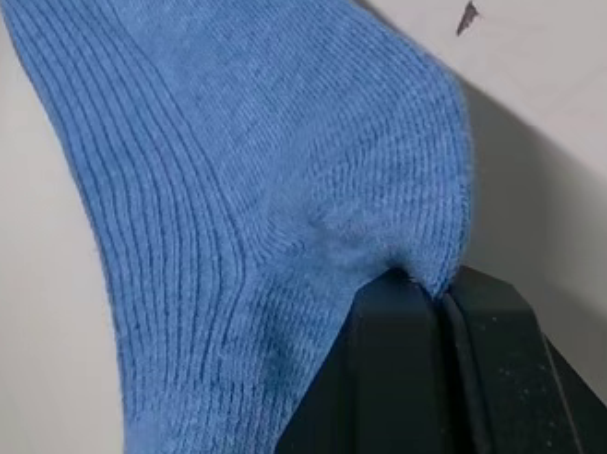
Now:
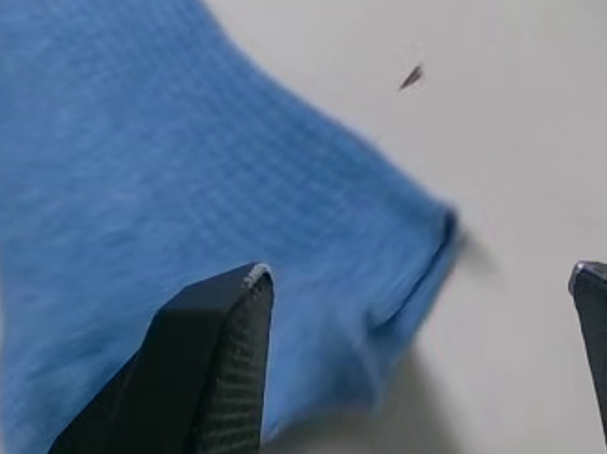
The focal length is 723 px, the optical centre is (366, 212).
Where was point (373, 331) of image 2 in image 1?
moved
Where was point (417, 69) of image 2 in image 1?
[472, 1]
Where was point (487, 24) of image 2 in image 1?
out of view
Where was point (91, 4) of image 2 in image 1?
[99, 54]
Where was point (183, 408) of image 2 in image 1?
on the gripper
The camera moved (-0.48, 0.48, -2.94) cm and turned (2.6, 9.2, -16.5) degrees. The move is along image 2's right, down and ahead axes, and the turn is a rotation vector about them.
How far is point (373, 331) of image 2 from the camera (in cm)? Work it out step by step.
Match in image 1: it moved, so can't triangulate
Depth ≈ 13.9 cm
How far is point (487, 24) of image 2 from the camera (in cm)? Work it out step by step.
Match in image 1: out of view, so can't triangulate
Depth ≈ 16.9 cm
